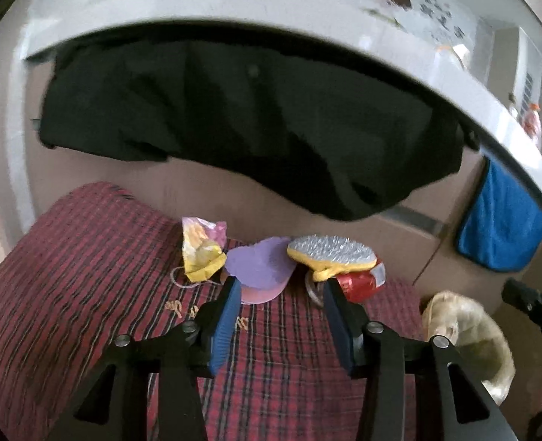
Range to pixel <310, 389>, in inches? Roughly 6.6 inches from the viewpoint.
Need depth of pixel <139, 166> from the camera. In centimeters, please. The depth is 29.9 centimeters.
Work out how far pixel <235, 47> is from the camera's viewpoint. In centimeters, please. It's about 20.4 centimeters away.
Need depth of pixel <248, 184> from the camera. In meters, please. 0.297 meters or so.
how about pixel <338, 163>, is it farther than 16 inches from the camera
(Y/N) N
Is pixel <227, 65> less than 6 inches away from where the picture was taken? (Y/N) N
